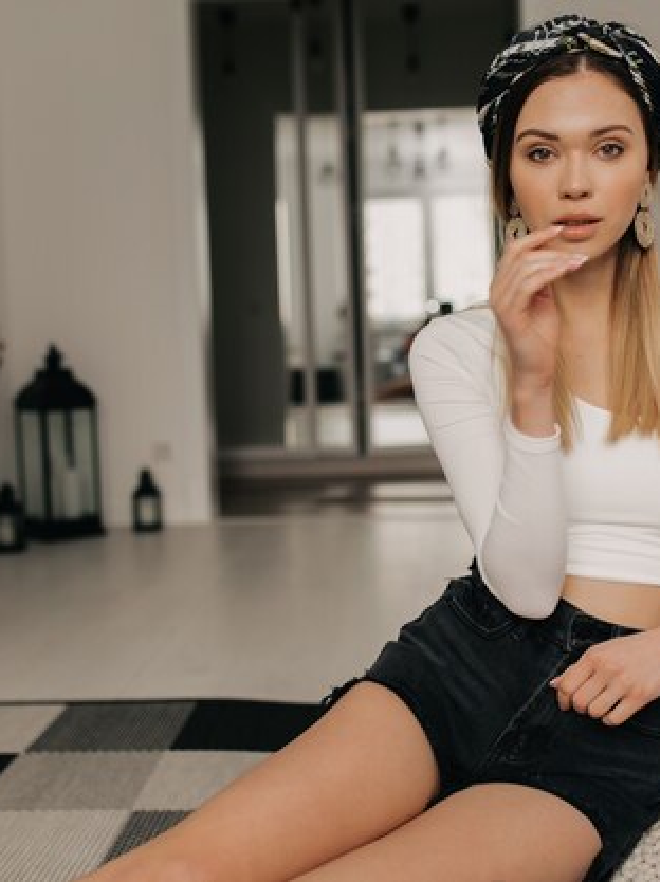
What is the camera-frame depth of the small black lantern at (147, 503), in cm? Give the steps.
Edge pixels: (146, 466), (147, 533)
Actual size across the line of sight ≈ 28.2 cm
Size in pixels = √((147 − 146)² + (533 − 466)²) = 67 px
Focal length ≈ 1190 px
Distance = focal length × actual size / size in pixels = 1190 × 28.2 / 67 = 500.9 cm
